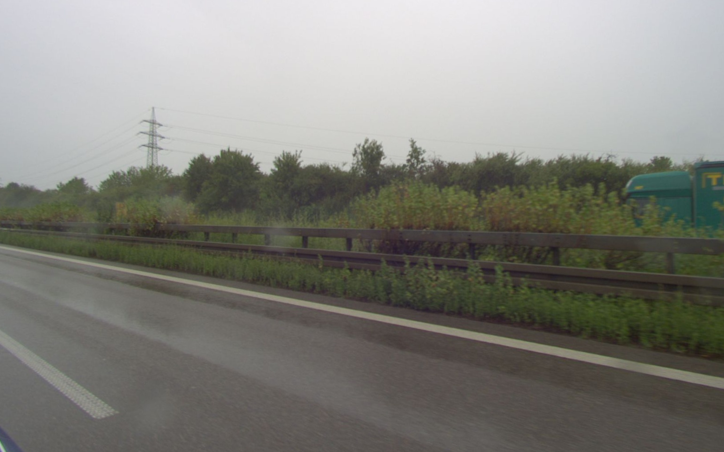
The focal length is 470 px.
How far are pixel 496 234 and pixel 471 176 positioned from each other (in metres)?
31.0

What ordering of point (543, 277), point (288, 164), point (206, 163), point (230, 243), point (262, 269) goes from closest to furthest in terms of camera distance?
point (543, 277), point (262, 269), point (230, 243), point (288, 164), point (206, 163)

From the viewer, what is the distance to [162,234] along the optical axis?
14.4m

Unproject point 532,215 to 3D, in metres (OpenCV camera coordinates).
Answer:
(2.53, -0.15, 6.92)

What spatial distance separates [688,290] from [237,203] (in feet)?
183

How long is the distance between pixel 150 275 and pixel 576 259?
9.24 m

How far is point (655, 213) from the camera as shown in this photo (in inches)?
236

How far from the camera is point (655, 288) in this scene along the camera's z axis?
5378 mm

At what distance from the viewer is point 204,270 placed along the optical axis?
11.2m

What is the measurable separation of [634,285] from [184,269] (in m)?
10.1

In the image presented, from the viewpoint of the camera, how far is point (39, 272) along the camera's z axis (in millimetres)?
12052

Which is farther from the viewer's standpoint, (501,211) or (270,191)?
(270,191)

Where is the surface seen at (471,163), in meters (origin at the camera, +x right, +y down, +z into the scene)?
(8.92, -4.98, 37.71)

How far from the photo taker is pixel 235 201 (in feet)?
194

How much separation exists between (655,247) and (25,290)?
10.8 m

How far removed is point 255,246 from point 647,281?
24.8 feet

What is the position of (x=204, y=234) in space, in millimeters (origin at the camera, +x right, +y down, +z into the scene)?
(-4261, 232, 12695)

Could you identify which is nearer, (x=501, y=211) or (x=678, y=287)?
(x=678, y=287)

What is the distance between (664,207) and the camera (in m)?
5.71

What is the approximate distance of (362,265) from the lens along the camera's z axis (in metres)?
8.40

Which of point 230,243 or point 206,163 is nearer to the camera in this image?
point 230,243

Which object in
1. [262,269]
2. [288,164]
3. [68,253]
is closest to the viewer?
[262,269]

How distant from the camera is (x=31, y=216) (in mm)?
22491
